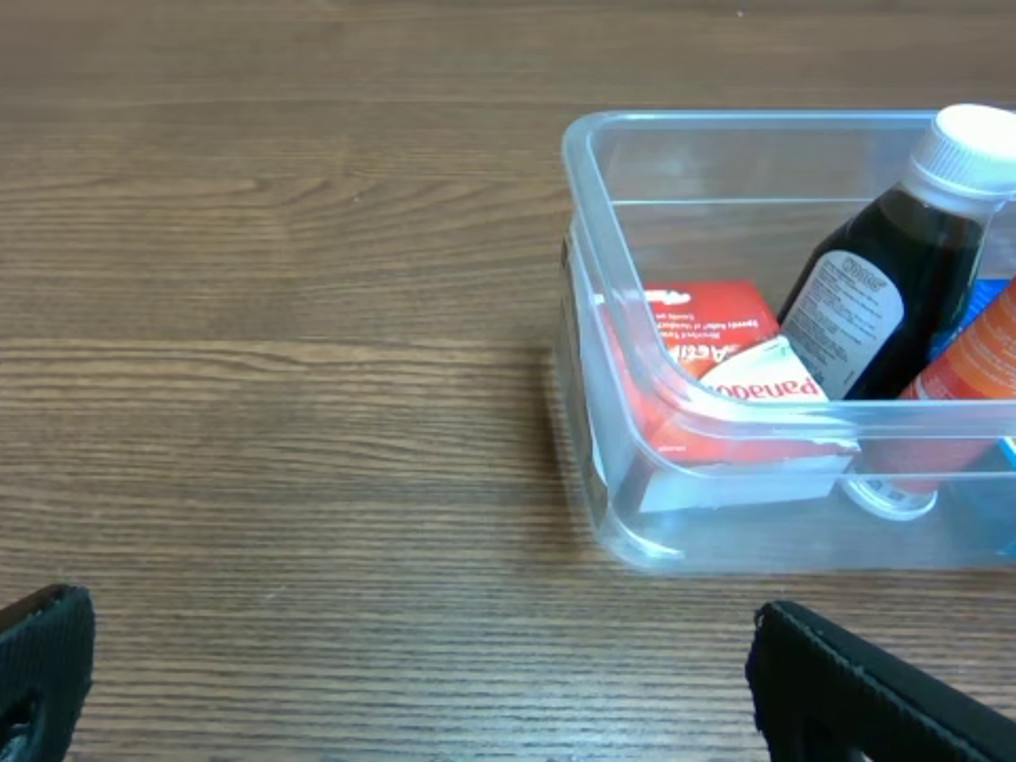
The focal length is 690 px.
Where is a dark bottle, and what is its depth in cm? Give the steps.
Position in the image: (879, 293)
Edges: (867, 210), (970, 290)
Span in the image = √((970 - 867)² + (290 - 210)²) = 130 px
Physical span ≈ 4.1 cm
Depth = focal length × physical span / span in the image = 690 × 4.1 / 130 = 21.8 cm
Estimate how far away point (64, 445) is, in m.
0.258
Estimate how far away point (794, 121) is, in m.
0.235
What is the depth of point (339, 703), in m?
0.201
